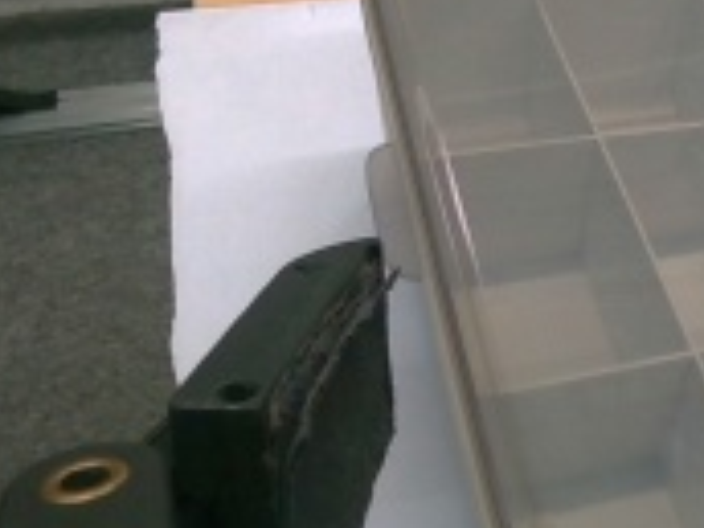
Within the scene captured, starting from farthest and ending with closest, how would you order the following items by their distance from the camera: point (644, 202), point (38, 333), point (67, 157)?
point (67, 157)
point (38, 333)
point (644, 202)

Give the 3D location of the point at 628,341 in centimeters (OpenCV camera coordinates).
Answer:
(6.9, 2.0, 21.6)

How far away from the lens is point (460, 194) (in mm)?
248

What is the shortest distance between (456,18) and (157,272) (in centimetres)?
89.8

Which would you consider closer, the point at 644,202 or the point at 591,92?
the point at 644,202

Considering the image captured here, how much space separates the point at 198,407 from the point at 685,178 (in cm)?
21.3

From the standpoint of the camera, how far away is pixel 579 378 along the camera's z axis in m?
0.209

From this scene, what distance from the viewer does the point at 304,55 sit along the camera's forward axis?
384 mm

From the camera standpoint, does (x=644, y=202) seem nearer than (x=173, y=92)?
Yes

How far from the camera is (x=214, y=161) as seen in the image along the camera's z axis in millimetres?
347

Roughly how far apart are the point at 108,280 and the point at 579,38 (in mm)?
935

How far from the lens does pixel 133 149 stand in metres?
1.286

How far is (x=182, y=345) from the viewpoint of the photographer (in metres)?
0.295

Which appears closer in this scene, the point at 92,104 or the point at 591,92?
the point at 591,92

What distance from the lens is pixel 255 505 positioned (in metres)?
0.072

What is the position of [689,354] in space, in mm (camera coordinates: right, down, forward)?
(83, 23, 210)

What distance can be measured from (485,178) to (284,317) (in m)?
0.175

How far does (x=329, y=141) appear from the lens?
0.349 m

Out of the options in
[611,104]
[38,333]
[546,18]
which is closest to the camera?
[611,104]

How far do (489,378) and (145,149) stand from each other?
1154 mm

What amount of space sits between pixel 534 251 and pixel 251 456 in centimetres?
18.1

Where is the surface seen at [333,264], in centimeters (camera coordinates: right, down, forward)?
(-0.1, 0.0, 9.6)

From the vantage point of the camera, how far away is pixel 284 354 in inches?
3.07
